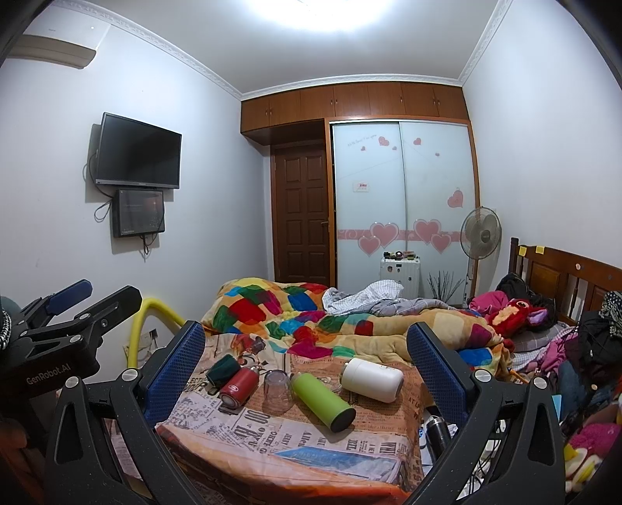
The distance between the lens and the spot at pixel (208, 77) is 1.74 m.
The depth gap between the spot at pixel (140, 187) and the farther spot at pixel (441, 201) is 0.79 m.
The camera is separated from the spot at pixel (223, 127) by 2.15 m.
As the crow flies, the spot at pixel (223, 127) to the spot at pixel (441, 201) is 2.33 m.
The front-to-back separation from the spot at pixel (494, 238) back to the spot at pixel (350, 82) is 0.56 m.
The distance between the lens and the spot at pixel (263, 101) is 2.35 m.
From the spot at pixel (350, 82) to the spot at pixel (263, 101) it is 1.01 m.
